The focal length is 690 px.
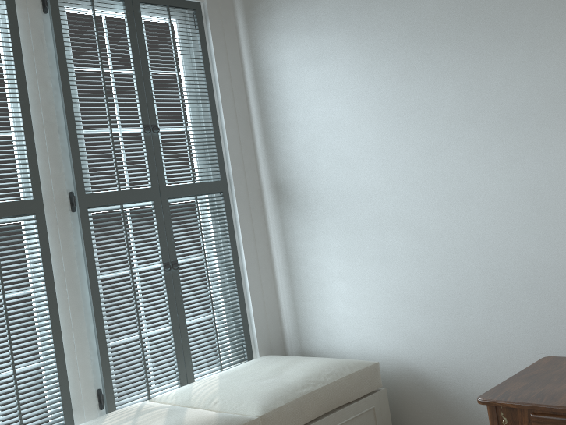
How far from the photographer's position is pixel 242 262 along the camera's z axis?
3754 mm

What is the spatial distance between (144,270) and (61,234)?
16.5 inches

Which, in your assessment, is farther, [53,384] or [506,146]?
[53,384]

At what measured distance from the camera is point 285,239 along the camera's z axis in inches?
148

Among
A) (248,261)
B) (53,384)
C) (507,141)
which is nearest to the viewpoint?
(507,141)

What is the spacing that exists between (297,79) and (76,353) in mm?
1697

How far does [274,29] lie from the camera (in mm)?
3638

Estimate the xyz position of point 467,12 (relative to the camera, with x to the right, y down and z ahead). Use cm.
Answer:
(77, -84, 284)

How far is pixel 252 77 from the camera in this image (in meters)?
3.80

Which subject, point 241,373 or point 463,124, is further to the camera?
point 241,373

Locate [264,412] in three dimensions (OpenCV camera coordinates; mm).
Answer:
(-70, 773, 2707)

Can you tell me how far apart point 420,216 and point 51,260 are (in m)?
1.63

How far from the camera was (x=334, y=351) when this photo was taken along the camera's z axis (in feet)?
11.8

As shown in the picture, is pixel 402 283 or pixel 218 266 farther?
pixel 218 266

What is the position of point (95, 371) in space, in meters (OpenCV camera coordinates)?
(-0.83, 0.70, 3.12)

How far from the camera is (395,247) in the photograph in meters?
3.23

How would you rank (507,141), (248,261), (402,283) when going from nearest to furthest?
(507,141), (402,283), (248,261)

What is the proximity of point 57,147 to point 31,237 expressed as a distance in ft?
1.39

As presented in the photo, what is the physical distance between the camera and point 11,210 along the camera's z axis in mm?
2861

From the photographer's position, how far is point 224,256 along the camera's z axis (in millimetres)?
3683

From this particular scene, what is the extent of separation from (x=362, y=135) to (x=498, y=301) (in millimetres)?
998

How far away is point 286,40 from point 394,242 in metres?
1.20

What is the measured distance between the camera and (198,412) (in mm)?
2715
